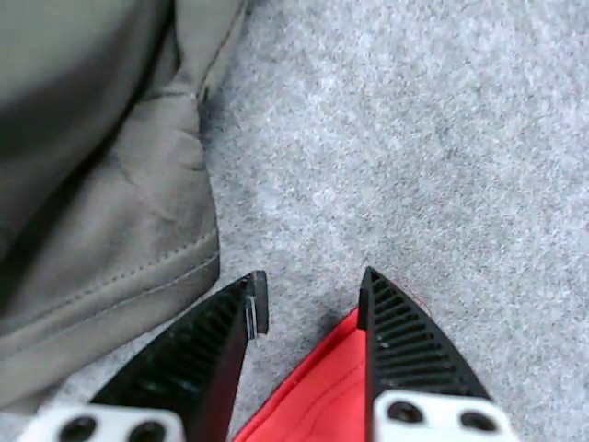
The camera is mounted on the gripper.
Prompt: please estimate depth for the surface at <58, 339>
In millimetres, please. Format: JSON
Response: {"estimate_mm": 117}

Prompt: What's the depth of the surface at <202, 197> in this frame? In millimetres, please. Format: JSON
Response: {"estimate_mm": 128}

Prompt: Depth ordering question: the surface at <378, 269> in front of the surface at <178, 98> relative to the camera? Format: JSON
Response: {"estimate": false}

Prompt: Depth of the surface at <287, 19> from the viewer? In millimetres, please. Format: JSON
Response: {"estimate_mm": 134}

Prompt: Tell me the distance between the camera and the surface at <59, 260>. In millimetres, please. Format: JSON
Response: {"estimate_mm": 116}

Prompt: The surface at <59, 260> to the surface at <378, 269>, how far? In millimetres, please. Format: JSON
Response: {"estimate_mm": 103}

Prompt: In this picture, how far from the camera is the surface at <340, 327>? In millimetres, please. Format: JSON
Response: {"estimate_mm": 148}

